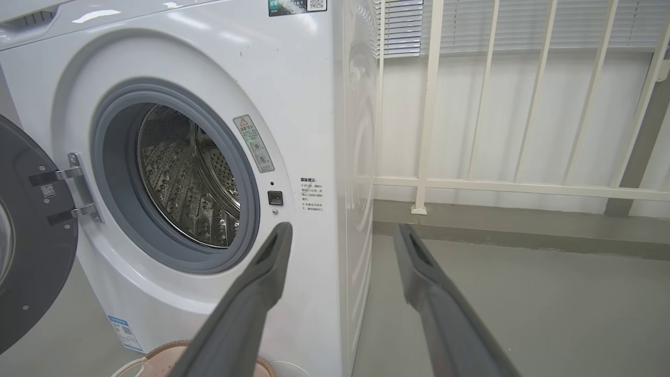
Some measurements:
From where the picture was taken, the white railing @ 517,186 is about 1108 millimeters away.
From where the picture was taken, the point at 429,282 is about 77 millimeters away.
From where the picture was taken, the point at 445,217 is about 1211 millimeters away.
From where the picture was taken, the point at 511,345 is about 644 millimeters away.
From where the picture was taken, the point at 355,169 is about 435 millimeters away.
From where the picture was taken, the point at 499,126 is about 1081 millimeters away.
